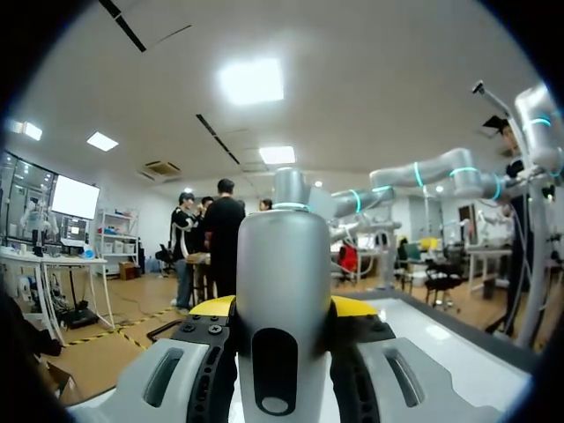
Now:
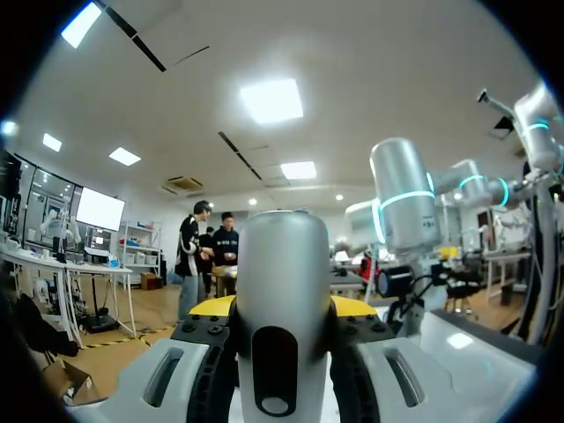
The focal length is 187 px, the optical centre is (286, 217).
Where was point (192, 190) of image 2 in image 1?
[170, 175]
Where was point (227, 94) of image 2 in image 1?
[207, 75]
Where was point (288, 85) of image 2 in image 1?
[270, 65]
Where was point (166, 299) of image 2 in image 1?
[144, 288]
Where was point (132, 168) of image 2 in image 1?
[110, 154]
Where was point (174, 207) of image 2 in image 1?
[152, 193]
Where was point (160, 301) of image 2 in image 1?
[139, 291]
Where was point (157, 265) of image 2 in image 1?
[135, 254]
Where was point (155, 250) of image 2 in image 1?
[133, 238]
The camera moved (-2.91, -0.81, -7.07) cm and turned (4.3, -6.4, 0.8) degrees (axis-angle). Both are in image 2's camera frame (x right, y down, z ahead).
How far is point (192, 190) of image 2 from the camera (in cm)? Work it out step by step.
Match in image 1: (170, 175)
Lens distortion: too large to triangulate
Estimated depth: about 434.0 cm
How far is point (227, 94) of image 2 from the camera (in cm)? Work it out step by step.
Match in image 1: (207, 75)
Lens distortion: too large to triangulate
Estimated depth: about 168.9 cm
